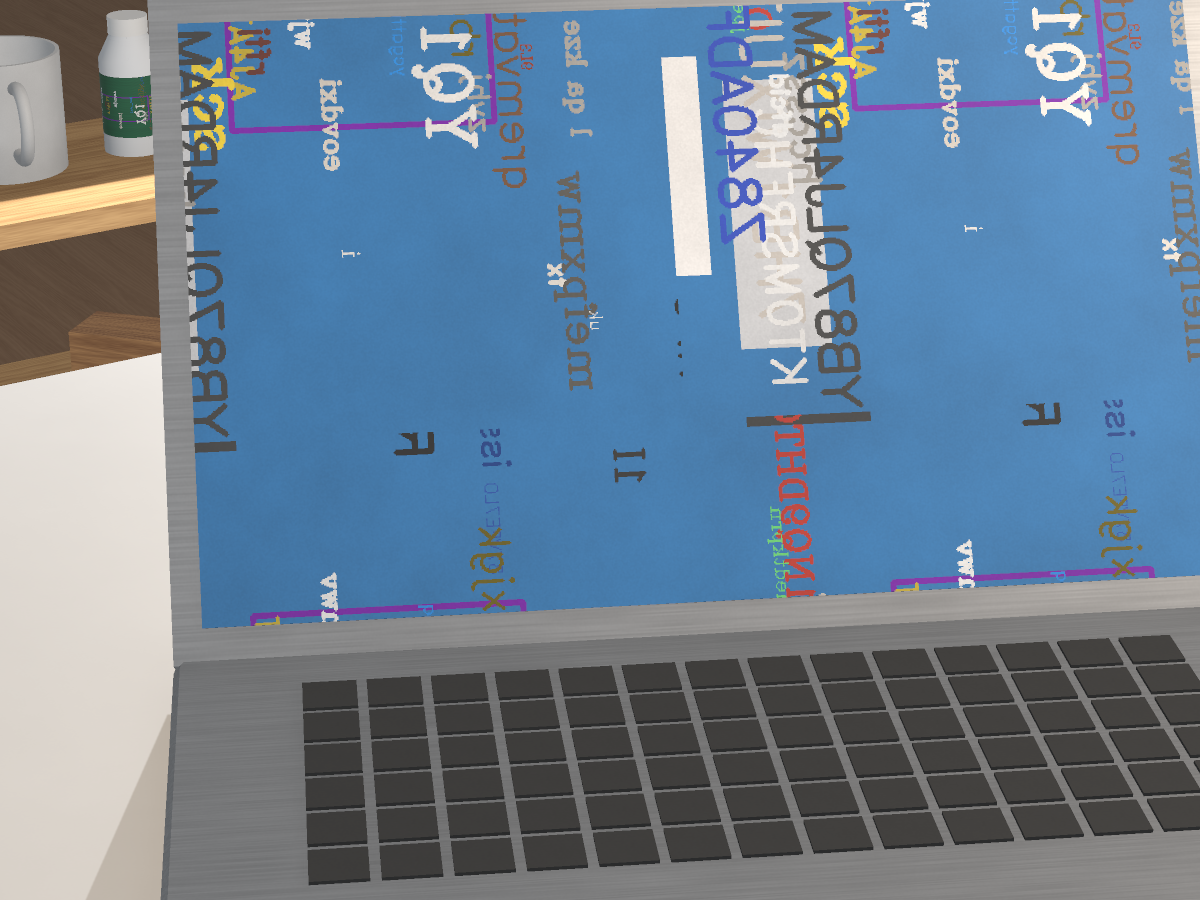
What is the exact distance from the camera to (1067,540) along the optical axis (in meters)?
0.884

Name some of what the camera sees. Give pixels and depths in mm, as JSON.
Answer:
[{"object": "laptop", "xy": [681, 448], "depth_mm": 877}]

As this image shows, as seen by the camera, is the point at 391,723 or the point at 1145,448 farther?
the point at 1145,448

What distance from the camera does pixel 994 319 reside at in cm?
89.3

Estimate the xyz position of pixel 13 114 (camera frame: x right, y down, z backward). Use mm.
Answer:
(-428, -245, -2072)

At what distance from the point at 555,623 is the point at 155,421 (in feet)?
0.830

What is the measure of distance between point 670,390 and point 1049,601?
134 millimetres

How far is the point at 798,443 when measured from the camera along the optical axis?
2.891 feet

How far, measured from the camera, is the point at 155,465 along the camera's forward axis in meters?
1.020

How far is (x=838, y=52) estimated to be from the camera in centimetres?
90.4

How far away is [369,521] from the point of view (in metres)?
0.865

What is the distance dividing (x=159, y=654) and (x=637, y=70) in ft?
0.776

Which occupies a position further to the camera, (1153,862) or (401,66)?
(401,66)

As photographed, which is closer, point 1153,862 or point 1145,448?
point 1153,862

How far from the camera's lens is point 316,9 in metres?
0.891

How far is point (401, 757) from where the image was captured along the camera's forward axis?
2.615 ft

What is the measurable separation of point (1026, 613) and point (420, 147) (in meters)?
0.237

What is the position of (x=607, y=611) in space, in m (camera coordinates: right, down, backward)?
(0.002, 0.049, -0.867)
